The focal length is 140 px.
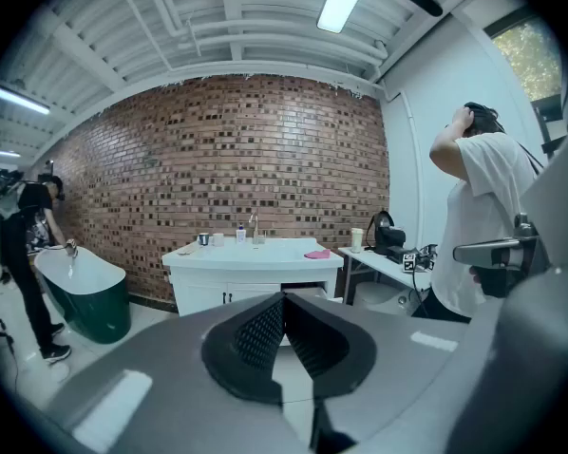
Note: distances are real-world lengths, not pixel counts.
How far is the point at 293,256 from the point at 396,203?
1.280 metres

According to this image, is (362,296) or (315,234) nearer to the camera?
(362,296)

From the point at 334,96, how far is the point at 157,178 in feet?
6.401

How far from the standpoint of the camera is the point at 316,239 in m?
1.290

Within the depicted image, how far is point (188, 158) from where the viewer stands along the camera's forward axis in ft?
3.445

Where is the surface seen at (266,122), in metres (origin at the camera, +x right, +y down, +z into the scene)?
(-0.159, -0.938, 1.106)

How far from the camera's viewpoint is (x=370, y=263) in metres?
0.842

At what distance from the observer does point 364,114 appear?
48.21 inches

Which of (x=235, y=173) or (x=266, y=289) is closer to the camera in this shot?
(x=266, y=289)

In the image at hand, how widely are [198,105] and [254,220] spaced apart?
124.6 cm

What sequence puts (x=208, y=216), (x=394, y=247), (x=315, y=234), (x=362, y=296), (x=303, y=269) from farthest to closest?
(x=315, y=234), (x=208, y=216), (x=362, y=296), (x=394, y=247), (x=303, y=269)

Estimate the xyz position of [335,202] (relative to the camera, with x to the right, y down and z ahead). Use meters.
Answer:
(0.481, -0.225, 1.278)

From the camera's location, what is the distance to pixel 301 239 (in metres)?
1.244

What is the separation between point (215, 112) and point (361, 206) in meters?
1.663

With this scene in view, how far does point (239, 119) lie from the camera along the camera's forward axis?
106.9cm

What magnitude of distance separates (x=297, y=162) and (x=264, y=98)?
0.729 metres

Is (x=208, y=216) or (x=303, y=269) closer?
(x=303, y=269)

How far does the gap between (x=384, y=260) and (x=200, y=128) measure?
1.836 m

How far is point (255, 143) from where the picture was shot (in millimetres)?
1118

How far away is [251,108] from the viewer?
1.070 m

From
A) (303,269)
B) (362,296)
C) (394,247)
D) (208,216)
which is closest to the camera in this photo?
(303,269)

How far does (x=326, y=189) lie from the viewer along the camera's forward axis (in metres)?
1.251

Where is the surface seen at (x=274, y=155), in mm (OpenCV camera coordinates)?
(-78, -617, 1154)
